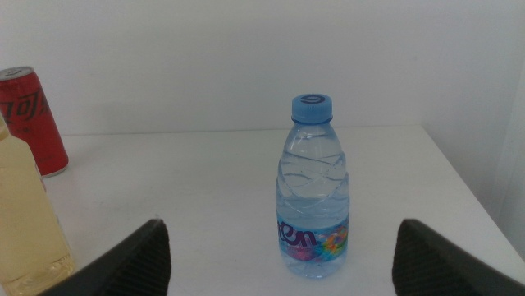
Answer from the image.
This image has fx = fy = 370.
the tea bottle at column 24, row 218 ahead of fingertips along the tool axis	17.3 centimetres
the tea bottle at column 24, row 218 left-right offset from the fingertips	left 20.8 centimetres
